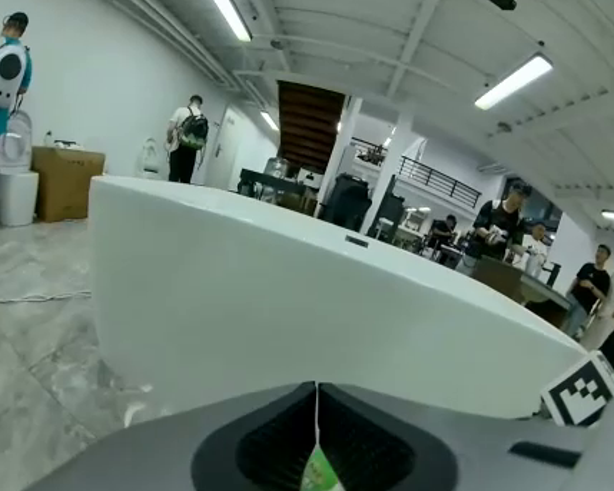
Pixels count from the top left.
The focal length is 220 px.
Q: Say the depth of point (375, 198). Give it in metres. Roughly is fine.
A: 3.39
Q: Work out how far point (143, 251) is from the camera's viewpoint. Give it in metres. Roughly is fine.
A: 0.38
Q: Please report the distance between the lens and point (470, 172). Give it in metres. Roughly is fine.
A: 7.47
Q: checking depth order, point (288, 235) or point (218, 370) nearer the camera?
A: point (288, 235)
